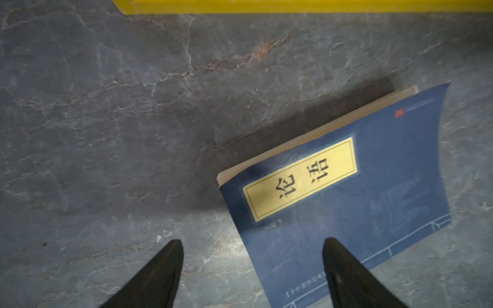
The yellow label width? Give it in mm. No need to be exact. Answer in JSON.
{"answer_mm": 29}
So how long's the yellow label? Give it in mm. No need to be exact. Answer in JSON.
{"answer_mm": 91}
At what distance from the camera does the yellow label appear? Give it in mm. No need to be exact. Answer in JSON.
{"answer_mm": 132}
